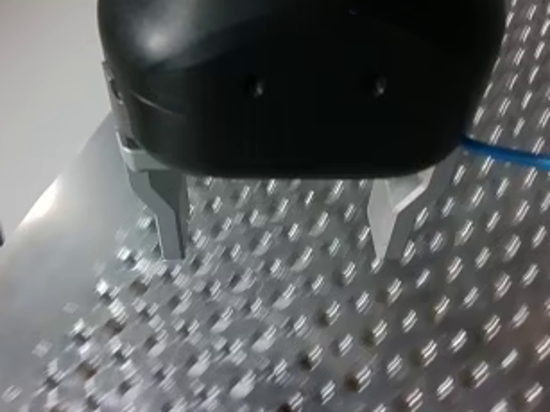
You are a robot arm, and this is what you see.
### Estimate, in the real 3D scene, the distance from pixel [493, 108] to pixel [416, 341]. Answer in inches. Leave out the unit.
5.4

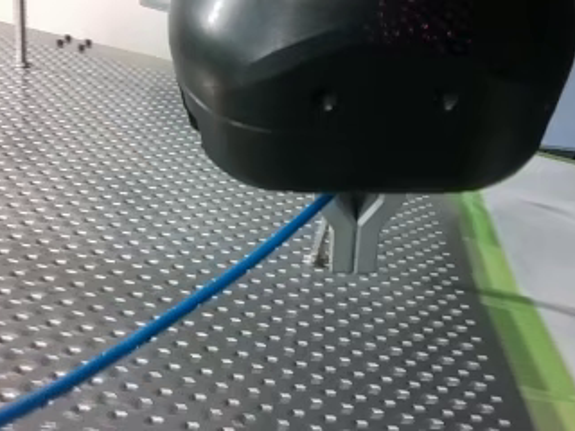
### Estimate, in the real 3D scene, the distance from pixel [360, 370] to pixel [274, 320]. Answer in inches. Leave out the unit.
2.9

